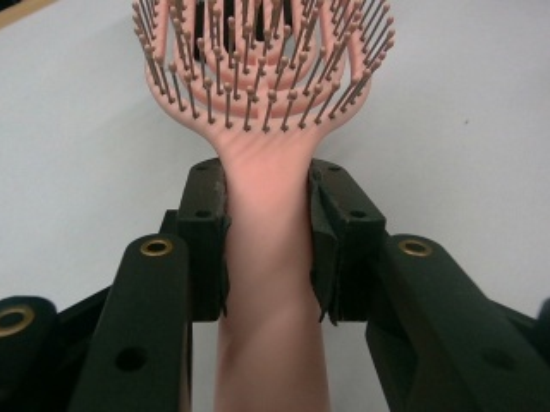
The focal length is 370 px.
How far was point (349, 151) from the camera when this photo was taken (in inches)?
7.07

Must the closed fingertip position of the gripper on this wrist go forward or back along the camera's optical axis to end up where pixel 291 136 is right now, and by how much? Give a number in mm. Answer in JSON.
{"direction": "back", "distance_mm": 21}

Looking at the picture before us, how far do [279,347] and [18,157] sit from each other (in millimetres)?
201

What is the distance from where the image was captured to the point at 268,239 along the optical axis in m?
0.088

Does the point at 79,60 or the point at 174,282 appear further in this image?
the point at 79,60

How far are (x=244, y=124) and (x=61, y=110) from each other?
0.633 ft

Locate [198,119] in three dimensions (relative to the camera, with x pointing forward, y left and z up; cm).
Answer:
(9.0, 1.9, 2.1)

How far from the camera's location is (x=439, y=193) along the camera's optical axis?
0.161m

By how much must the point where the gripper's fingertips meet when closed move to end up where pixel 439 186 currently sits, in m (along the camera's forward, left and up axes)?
(0.051, -0.069, 0.010)

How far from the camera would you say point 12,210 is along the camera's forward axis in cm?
17.9

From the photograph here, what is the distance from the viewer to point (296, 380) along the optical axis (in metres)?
0.083

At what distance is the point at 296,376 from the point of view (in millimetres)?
83

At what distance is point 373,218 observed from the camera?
7.4 cm

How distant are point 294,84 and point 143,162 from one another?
0.123m

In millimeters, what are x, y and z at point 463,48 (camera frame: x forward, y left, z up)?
(217, -104, 88)

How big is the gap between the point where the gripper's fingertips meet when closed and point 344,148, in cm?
8.2

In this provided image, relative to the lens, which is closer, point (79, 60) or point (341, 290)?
point (341, 290)

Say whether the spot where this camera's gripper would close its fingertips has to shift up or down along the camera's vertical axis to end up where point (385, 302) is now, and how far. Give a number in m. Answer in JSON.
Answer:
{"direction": "down", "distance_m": 0.017}

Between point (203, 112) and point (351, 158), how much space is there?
102 mm

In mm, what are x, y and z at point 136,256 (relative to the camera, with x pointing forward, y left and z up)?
(67, 26, -9)

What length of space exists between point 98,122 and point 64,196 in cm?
5.5

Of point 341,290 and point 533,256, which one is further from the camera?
point 533,256

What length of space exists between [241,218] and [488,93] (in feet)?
0.544

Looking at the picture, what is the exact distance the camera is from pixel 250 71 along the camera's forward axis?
8.9cm

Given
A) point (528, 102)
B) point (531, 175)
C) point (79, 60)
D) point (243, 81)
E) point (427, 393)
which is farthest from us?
point (79, 60)

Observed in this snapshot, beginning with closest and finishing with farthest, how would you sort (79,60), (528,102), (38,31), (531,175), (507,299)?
(507,299)
(531,175)
(528,102)
(79,60)
(38,31)

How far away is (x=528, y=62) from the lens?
20.4 cm
